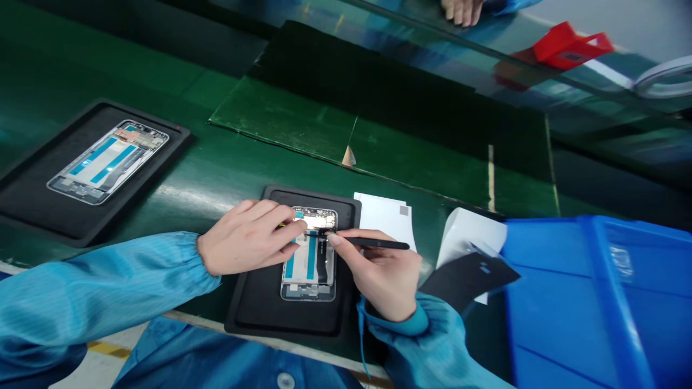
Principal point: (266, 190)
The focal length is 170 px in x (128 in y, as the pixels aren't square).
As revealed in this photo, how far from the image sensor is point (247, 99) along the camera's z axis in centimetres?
30.8

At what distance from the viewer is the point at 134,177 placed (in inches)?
9.46

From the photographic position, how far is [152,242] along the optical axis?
0.611 feet

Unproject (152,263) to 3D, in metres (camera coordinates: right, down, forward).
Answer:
(-0.108, 0.092, 0.163)

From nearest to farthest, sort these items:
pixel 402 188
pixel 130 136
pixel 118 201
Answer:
pixel 118 201, pixel 130 136, pixel 402 188

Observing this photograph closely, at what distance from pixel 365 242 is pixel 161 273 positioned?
8.65 inches

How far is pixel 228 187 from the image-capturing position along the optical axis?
27.3 centimetres

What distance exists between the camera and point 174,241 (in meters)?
0.189

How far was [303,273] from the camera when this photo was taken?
23.7 centimetres

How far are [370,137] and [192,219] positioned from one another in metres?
0.364

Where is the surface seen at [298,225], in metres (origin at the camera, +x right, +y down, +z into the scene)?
(0.037, 0.053, 0.195)

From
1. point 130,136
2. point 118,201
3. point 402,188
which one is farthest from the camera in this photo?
point 402,188

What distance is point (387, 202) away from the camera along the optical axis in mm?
300

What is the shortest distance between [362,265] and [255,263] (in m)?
0.120

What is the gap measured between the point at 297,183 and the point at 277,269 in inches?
6.77

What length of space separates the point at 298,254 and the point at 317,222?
0.066m

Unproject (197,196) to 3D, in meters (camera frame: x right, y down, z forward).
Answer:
(-0.104, 0.012, 0.262)

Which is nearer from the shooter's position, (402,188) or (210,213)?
(210,213)

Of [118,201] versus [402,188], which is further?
[402,188]

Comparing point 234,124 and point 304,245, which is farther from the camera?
point 234,124

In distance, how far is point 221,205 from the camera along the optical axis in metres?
0.262

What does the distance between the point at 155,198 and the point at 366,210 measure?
0.339 metres

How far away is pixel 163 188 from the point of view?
260 mm
